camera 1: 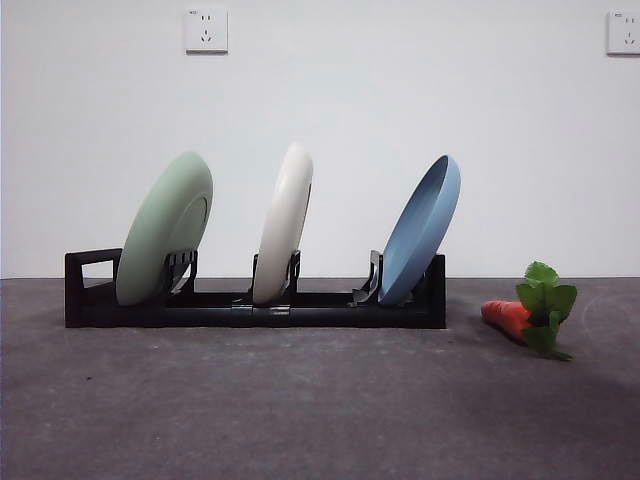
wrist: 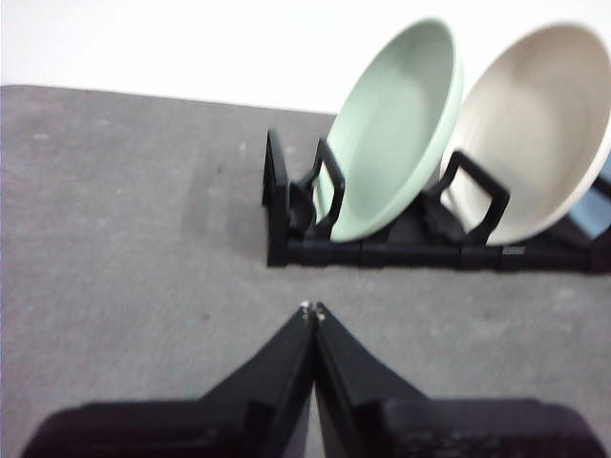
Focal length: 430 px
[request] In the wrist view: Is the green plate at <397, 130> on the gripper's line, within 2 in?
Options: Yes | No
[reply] No
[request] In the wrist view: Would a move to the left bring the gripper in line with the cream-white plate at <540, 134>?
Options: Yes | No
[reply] No
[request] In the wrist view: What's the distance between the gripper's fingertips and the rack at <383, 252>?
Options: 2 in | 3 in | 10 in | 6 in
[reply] 10 in
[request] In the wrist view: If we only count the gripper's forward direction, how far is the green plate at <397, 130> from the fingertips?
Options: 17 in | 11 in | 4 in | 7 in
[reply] 11 in
